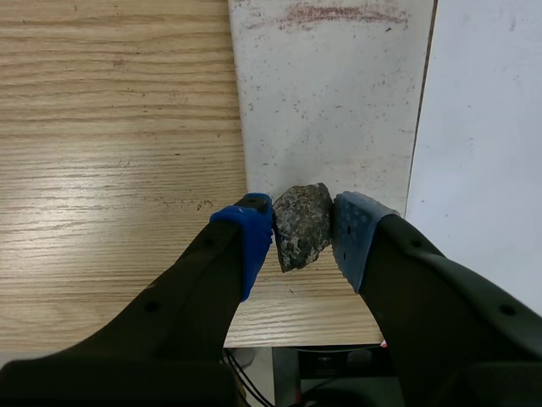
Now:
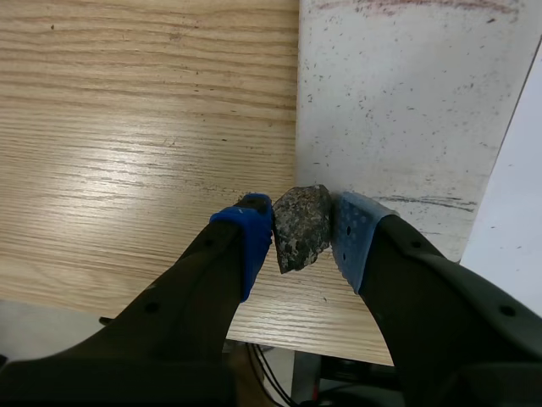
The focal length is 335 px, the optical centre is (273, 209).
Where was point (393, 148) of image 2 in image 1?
[329, 143]
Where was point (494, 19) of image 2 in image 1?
[391, 28]
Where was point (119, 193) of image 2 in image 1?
[78, 219]
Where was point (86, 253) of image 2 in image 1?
[48, 286]
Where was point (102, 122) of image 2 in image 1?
[53, 151]
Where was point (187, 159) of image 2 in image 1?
[144, 177]
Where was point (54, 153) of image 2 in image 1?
[3, 188]
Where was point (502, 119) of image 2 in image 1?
[412, 107]
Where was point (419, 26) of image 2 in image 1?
[334, 38]
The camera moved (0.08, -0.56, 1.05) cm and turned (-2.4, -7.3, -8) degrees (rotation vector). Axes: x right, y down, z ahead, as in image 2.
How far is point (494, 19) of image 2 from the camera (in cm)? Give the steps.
In image 1: (391, 28)
Lens distortion: small
Corrected for the turn = (391, 28) rotated by (2.4, 7.3, 8) degrees = (473, 21)
Shift in x = 473 − 494 = -21 px
Pixels from centre = 473 − 273 = 200 px
Depth = (focal length × move right − pixels from centre × move ahead) ÷ shift = (335 × 0.08 − 200 × 1.05) ÷ (-21) = (26.8 − 210) ÷ (-21) = -183.2 ÷ (-21) = 8.7 cm
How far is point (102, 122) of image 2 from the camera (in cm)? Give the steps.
In image 1: (53, 151)
Lens distortion: small
Corrected for the turn = (53, 151) rotated by (2.4, 7.3, 8) degrees = (118, 115)
Shift in x = 118 − 102 = 16 px
Pixels from centre = 118 − 273 = -155 px
Depth = (focal length × move right − pixels from centre × move ahead) ÷ shift = (335 × 0.08 − (-155) × 1.05) ÷ 16 = (26.8 − (-162.75)) ÷ 16 = 189.55 ÷ 16 = 11.8 cm
